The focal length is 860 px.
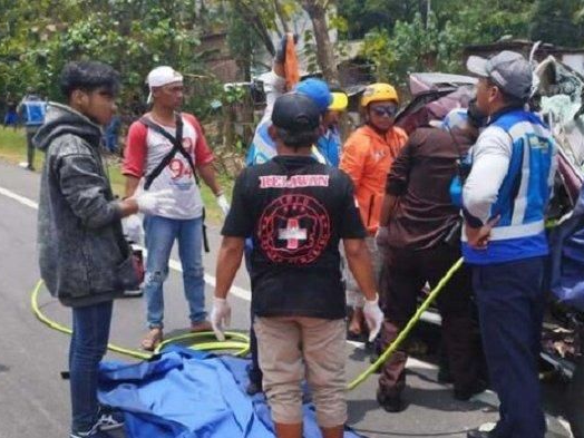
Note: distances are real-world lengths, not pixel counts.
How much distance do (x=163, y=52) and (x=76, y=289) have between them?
676 inches

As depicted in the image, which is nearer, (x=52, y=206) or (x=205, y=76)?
(x=52, y=206)

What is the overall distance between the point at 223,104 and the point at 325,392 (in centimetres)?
1628

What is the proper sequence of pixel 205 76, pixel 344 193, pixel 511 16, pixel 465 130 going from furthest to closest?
pixel 511 16 > pixel 205 76 > pixel 465 130 > pixel 344 193

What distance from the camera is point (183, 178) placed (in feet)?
19.5

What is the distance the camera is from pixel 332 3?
594 inches

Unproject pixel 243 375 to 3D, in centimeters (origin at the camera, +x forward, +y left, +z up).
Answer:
(505, 28, -91)

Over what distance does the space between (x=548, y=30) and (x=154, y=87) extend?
39706 mm

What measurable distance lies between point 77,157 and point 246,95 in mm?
15490

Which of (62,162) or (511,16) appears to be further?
(511,16)

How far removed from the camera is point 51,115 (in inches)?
162

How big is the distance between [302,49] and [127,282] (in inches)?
633

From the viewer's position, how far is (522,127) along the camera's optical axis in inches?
156

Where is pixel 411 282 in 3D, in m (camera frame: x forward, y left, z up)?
(5.06, -0.71, -0.37)

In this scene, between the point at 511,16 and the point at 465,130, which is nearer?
the point at 465,130

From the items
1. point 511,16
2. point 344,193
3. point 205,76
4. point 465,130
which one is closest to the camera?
point 344,193

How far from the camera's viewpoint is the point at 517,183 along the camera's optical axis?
4004mm

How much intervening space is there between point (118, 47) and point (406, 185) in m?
16.4

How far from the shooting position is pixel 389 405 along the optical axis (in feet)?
16.4

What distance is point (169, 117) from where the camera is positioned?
590 centimetres

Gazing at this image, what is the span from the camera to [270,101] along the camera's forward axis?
5241mm

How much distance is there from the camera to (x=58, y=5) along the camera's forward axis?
2321 cm

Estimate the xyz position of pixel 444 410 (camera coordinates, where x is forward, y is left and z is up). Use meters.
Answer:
(4.99, -0.89, -1.12)
